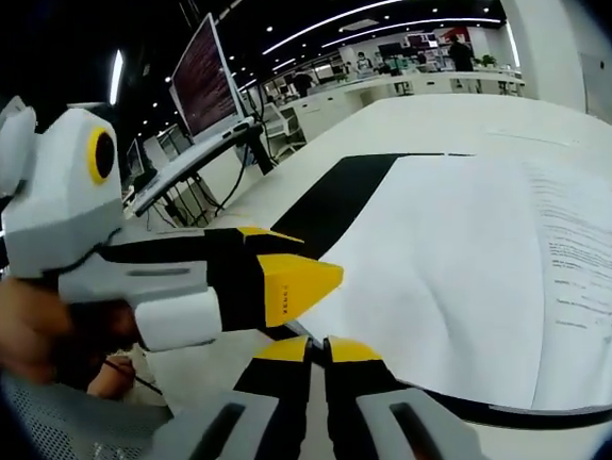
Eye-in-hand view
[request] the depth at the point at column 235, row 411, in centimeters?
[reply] 4.9
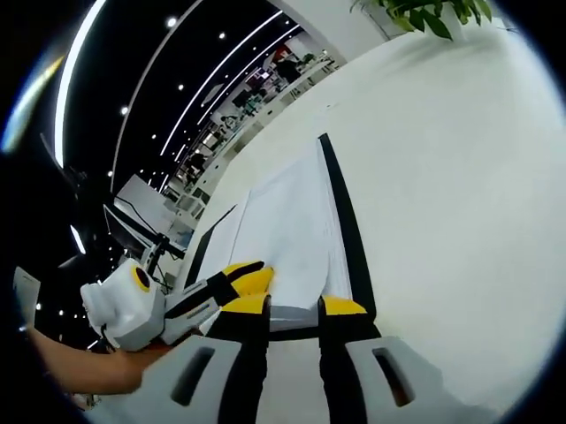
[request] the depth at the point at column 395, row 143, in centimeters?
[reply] 17.5
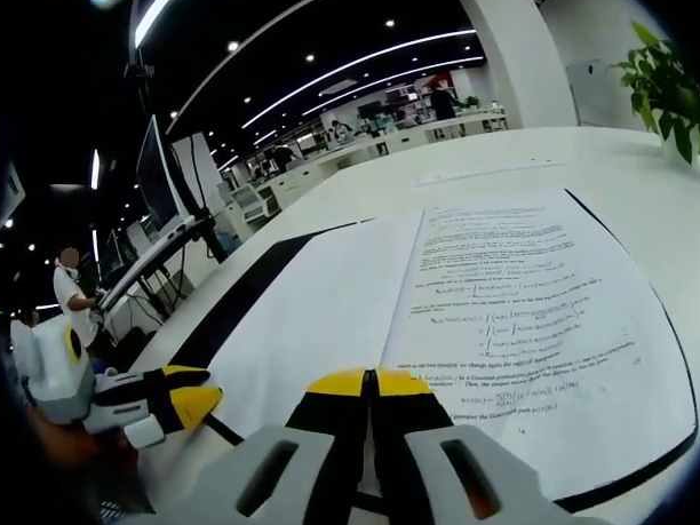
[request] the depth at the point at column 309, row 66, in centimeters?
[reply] 375.7
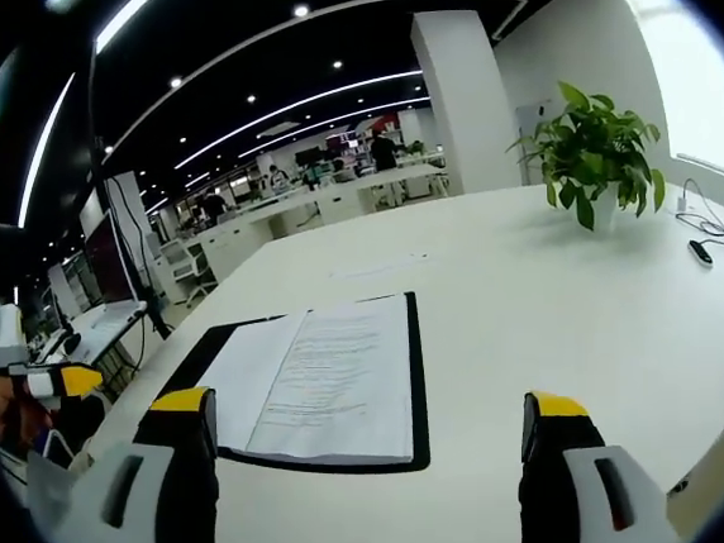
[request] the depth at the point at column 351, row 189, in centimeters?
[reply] 239.2
